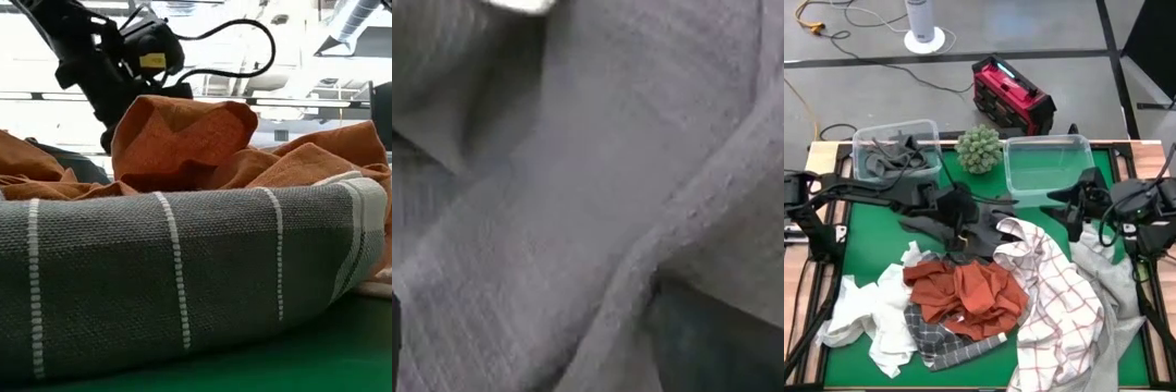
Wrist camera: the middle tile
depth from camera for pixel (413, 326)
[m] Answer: 0.112 metres
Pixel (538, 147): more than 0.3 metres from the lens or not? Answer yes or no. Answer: no
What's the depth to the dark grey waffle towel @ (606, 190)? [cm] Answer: 12.1 centimetres
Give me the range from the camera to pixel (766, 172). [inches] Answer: 4.1 inches
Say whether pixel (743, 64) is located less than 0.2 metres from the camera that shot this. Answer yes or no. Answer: yes
